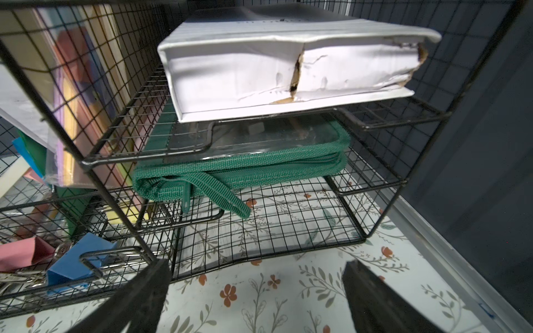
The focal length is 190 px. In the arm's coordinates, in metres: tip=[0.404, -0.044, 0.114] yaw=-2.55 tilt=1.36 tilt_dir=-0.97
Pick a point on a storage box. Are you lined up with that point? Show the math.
Storage box: pixel (256, 60)
Where the gripper would land, going straight down: (261, 327)
Offset right in the image ≈ 0.000 m
Offset up in the image ≈ 0.082 m
Image right, in the arm's axes = (cos(yaw), sin(yaw)) = (cos(-2.55), sin(-2.55)) = (-0.830, -0.558)
Image up, in the arm's axes = (-sin(yaw), cos(yaw)) = (0.558, -0.830)
Move = offset right × image right + offset up × image up = 0.000 × (-0.830, -0.558) + 0.082 × (0.558, -0.830) = (0.046, -0.068) m
Goal = tip + move = (0.404, -0.044) + (0.046, -0.068) = (0.450, -0.112) m
Distance to move = √(0.046² + (-0.068)²) = 0.082 m
Lined up (within 0.02 m)? 0.082 ≥ 0.02, so no
